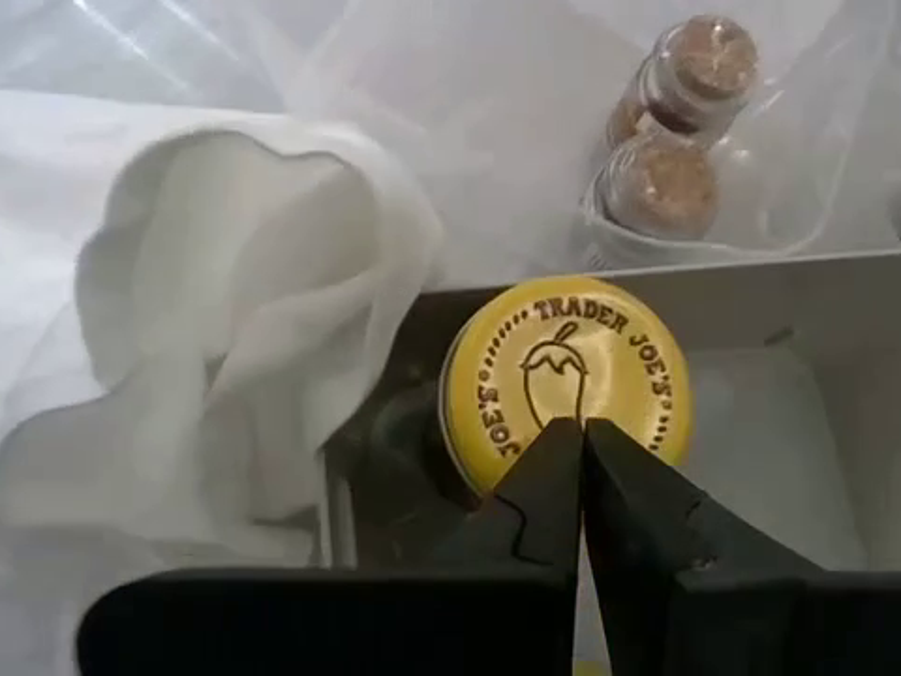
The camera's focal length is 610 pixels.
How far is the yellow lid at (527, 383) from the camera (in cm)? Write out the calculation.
Real size ≈ 4.7 cm
Endpoints: (442, 397), (683, 359)
Size in the image = sqrt((683 - 442)^2 + (397 - 359)^2) = 244 px
Depth = focal length * real size / size in the image = 610 * 4.7 / 244 = 11.8 cm
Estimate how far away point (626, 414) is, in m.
0.11
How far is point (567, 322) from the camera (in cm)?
11.8
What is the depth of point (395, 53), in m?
0.26
